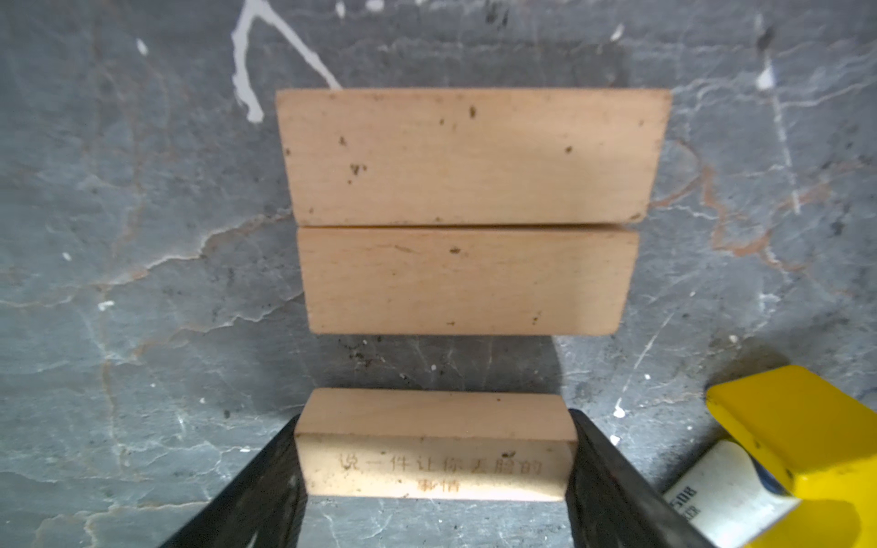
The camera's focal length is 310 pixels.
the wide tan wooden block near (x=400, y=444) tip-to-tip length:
7.4 cm
